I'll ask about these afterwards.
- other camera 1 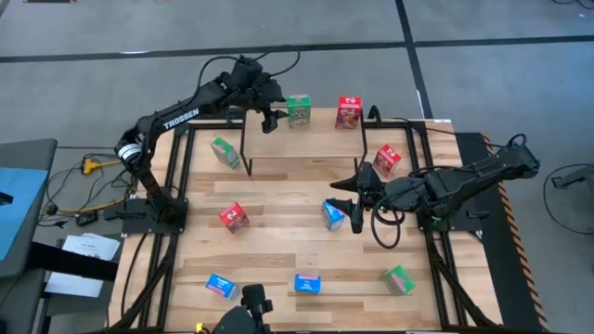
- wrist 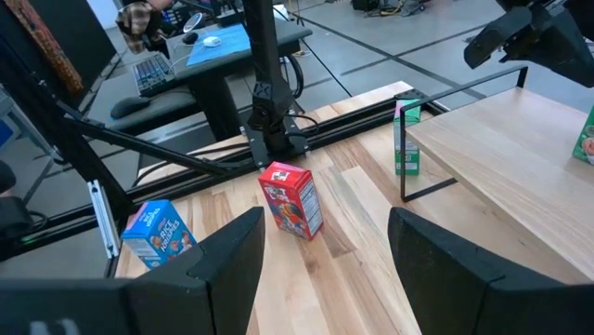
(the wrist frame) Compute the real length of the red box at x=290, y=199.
~138 mm
